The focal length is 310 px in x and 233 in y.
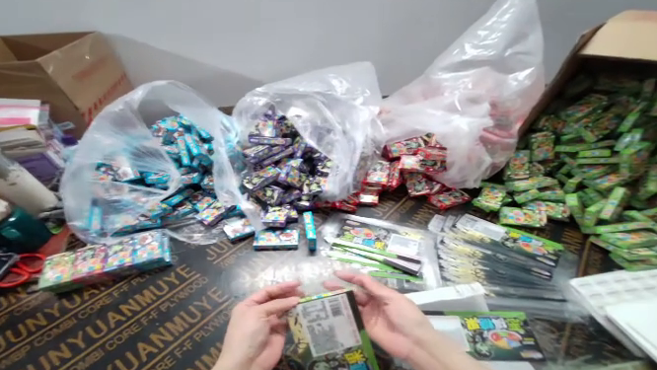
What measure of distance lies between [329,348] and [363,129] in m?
0.499

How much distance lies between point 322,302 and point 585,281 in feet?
1.557

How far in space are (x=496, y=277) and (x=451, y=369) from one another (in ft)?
0.949

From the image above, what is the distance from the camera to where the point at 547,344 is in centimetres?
44.8

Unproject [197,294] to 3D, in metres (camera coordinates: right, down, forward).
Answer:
(-0.219, 0.241, 0.494)

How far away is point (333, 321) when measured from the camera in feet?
1.166

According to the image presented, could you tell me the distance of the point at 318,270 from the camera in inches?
21.34

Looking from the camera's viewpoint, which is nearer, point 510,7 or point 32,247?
point 32,247

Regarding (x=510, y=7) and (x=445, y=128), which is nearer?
(x=445, y=128)

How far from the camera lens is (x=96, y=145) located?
50.3cm

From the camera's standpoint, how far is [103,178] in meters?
0.622

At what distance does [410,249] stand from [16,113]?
91.1 centimetres

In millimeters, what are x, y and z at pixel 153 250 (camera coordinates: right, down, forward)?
(-315, 155, 533)

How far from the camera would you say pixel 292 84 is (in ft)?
2.215

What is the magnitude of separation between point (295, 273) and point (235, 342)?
0.248 m

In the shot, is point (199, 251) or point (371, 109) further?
point (371, 109)

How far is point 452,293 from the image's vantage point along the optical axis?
47.2 centimetres

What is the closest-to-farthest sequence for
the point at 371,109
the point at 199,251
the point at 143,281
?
the point at 143,281
the point at 199,251
the point at 371,109

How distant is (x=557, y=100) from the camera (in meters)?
0.715

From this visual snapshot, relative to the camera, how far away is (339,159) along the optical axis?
24.31 inches

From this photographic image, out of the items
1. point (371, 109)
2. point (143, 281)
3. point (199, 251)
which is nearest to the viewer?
point (143, 281)

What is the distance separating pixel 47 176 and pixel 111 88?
1.409 ft

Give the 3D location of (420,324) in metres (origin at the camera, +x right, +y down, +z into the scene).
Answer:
(0.095, 0.195, 0.321)
